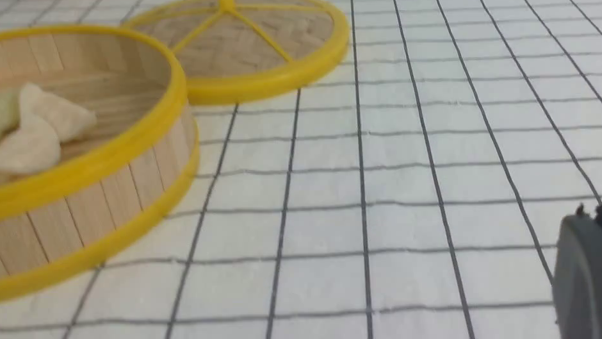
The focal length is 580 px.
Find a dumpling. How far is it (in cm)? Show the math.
Position in the image: (66, 115)
Edge pixels: (19, 99), (85, 131)
Span in pixels = sqrt((85 - 19)**2 + (131 - 99)**2) = 73 px
Physical span ~ 4.8 cm
Depth = focal length * physical span / span in pixels = 580 * 4.8 / 73 = 38.1 cm
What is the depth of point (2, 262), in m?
0.291
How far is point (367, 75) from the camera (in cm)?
50.9
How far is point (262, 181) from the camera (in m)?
0.383
